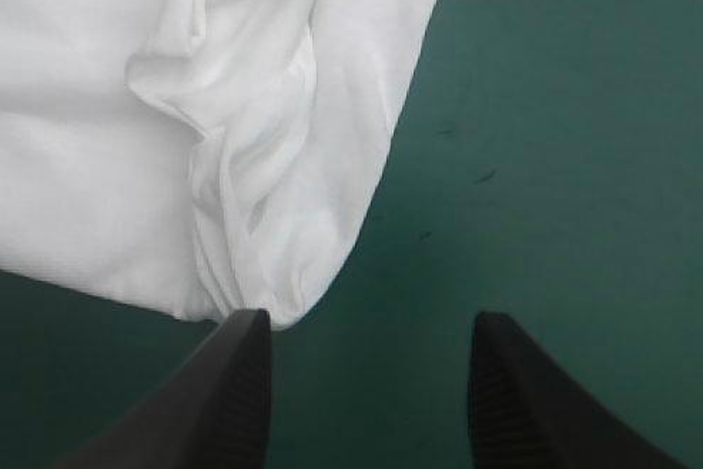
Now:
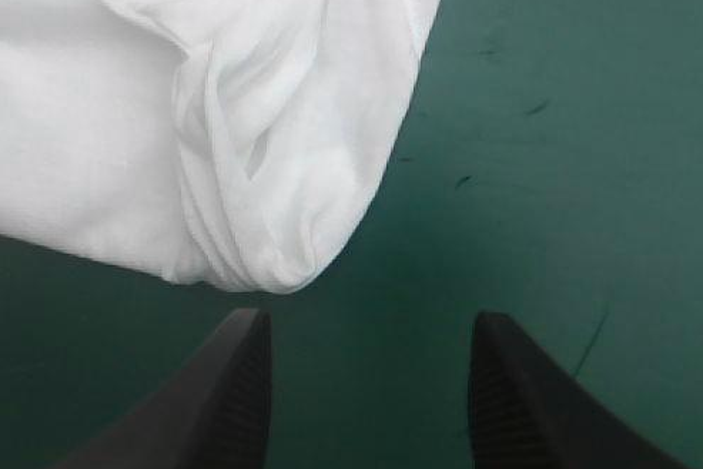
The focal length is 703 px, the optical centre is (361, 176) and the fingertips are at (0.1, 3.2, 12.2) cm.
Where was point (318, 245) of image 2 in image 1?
[306, 290]
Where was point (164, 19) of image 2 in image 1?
[185, 107]
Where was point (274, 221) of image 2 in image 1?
[270, 271]
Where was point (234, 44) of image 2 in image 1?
[243, 130]
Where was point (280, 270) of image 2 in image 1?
[274, 311]
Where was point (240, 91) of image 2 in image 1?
[246, 166]
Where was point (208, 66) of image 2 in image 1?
[222, 148]
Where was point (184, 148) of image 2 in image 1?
[198, 212]
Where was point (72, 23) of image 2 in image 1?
[105, 107]
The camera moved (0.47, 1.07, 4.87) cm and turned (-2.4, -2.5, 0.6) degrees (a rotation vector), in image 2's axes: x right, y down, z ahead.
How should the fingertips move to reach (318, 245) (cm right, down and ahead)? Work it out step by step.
Match in image 1: (306, 290)
Lens distortion: small
Corrected for the turn = (306, 290) rotated by (2.4, 2.5, -0.6) degrees = (338, 260)
Parallax in x = 338 - 318 = 20 px
Pixels from centre = 338 - 361 = -23 px
Depth = (focal length * move right - pixels from centre * move ahead) / parallax = (703 * 0.47 - (-23) * 4.87) / 20 = (330.41 - (-112.01)) / 20 = 442.42 / 20 = 22.1 cm
Right of the camera = (x - centre x) * depth / focal length = (318 - 361) * 22.1 / 703 = -1.4 cm
Down from the camera = (y - centre y) * depth / focal length = (245 - 176) * 22.1 / 703 = 2.2 cm
From the fingertips = (right, down, depth) - fingertips = (-1.4, 2.2, 22.1) - (0.1, 3.2, 12.2) = (-1.5, -1.0, 9.9) cm
Is that point where the fingertips would close? no
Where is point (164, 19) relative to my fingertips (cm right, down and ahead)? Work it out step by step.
Match in image 1: (185, 107)
Lens distortion: small
Corrected for the turn = (185, 107) rotated by (2.4, 2.5, -0.6) degrees = (216, 80)
Parallax in y = 80 - 19 = 61 px
Pixels from centre = 80 - 176 = -96 px
Depth = (focal length * move down - pixels from centre * move ahead) / parallax = (703 * 1.07 - (-96) * 4.87) / 61 = (752.21 - (-467.52)) / 61 = 1219.73 / 61 = 20.0 cm
Right of the camera = (x - centre x) * depth / focal length = (164 - 361) * 20.0 / 703 = -5.6 cm
Down from the camera = (y - centre y) * depth / focal length = (19 - 176) * 20.0 / 703 = -4.5 cm
From the fingertips = (right, down, depth) - fingertips = (-5.6, -4.5, 20.0) - (0.1, 3.2, 12.2) = (-5.7, -7.7, 7.8) cm
Is that point where the fingertips would close? no
